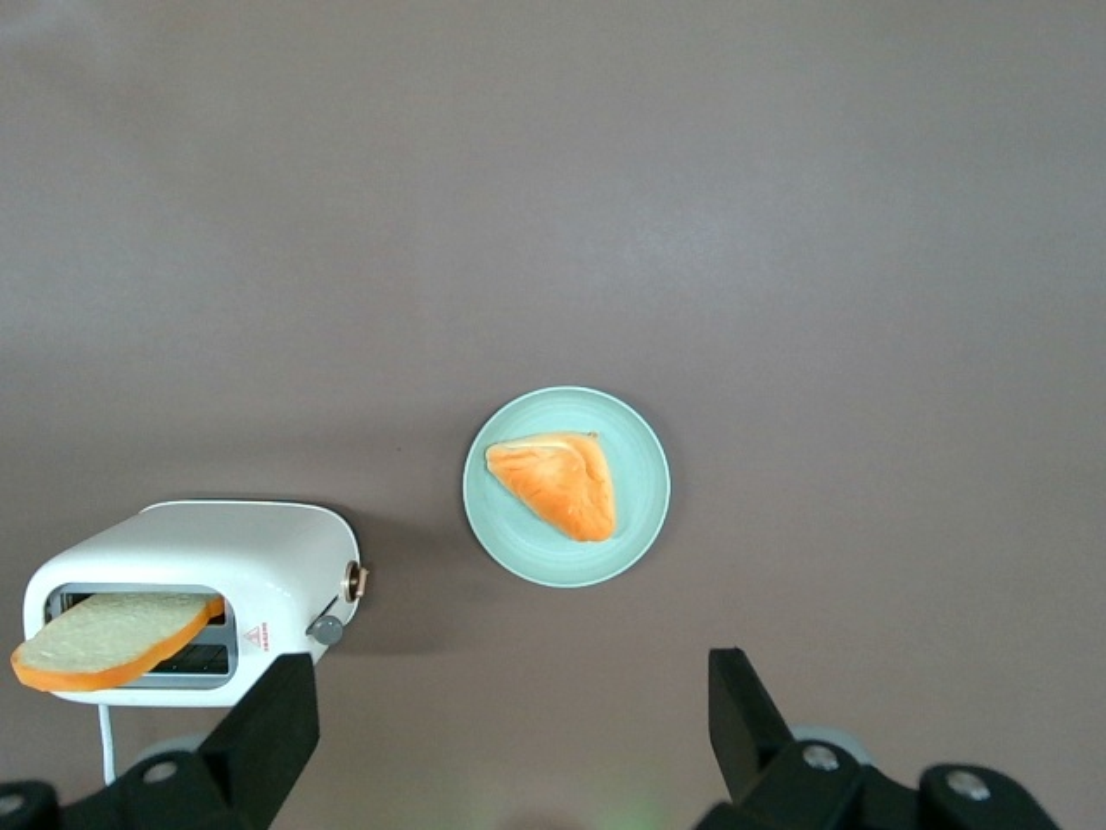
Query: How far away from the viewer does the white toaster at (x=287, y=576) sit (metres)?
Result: about 0.532 metres
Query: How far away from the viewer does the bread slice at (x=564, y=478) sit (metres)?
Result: about 0.627 metres
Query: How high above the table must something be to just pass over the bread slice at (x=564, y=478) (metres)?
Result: about 0.041 metres
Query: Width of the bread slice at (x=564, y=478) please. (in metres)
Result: about 0.103 metres
